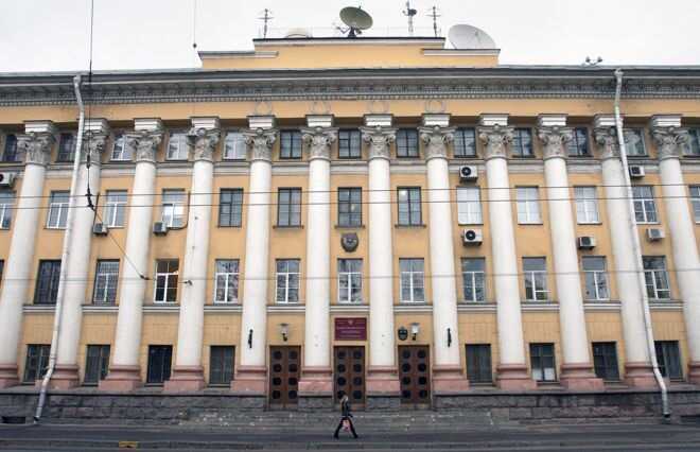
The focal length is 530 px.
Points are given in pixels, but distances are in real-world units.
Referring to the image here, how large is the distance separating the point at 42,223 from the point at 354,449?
17.5m

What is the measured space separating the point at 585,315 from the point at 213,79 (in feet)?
62.9

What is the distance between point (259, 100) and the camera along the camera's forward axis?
2422 cm

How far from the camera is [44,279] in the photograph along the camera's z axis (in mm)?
23109

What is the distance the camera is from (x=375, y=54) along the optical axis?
25.4m

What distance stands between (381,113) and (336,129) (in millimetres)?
2155

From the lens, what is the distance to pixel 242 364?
21.5 m

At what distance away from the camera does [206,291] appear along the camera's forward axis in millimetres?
22578

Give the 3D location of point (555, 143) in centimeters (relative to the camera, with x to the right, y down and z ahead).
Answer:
(920, -368, 2369)

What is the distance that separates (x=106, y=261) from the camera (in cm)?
2316

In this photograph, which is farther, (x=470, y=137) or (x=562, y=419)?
(x=470, y=137)

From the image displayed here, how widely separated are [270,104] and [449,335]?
1290 cm

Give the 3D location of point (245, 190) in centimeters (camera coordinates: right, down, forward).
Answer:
(-469, -160, 2373)

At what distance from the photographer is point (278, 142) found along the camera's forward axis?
80.1 feet

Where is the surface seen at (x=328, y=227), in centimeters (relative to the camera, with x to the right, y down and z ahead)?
(-95, 7, 2298)

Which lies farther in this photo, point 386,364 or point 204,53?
point 204,53

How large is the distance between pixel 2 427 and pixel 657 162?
2900 centimetres

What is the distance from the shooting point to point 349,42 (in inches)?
1005

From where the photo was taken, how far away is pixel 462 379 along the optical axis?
21.2 meters

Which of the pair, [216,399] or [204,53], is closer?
[216,399]

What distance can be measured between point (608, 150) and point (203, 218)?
60.1 feet
